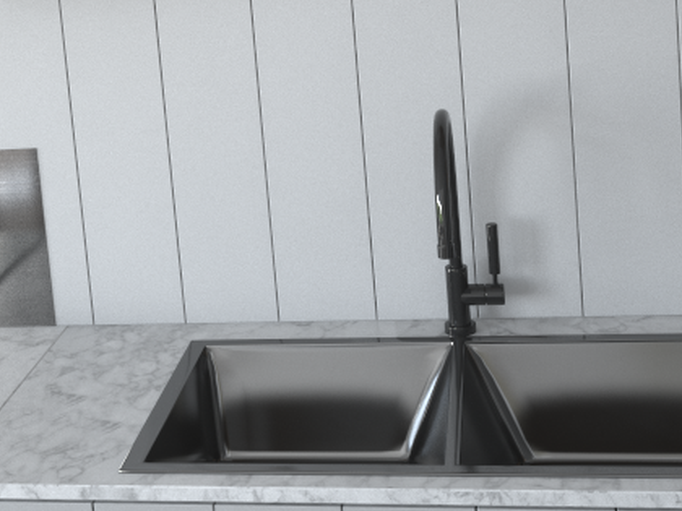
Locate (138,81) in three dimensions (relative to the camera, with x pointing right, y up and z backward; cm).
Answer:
(-31, 27, -221)

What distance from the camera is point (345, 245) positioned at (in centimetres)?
226

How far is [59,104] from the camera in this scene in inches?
88.1

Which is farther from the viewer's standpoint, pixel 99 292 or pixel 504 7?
pixel 99 292

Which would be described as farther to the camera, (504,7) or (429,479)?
(504,7)

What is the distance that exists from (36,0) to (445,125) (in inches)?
27.3

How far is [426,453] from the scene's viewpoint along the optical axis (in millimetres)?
2035

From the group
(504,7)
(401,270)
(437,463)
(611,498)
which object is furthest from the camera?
(401,270)

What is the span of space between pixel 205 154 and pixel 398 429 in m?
0.50

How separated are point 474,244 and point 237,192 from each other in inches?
14.5

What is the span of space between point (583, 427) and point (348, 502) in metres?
0.52

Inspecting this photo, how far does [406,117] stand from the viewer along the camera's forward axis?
2.19m

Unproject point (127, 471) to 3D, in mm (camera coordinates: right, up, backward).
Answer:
(-263, -265, -1811)

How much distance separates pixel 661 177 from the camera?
2177 mm

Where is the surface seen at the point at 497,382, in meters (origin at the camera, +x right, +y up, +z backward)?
(0.22, -0.18, -2.17)

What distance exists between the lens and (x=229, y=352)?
2212mm

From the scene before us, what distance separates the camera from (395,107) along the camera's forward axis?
2.18m

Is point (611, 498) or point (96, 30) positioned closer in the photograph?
point (611, 498)

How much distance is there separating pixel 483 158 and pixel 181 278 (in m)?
0.51

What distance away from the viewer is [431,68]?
7.09 feet

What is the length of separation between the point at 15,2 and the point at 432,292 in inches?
31.1

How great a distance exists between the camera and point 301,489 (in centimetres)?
175

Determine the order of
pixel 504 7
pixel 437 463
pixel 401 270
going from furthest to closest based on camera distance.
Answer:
pixel 401 270 → pixel 504 7 → pixel 437 463
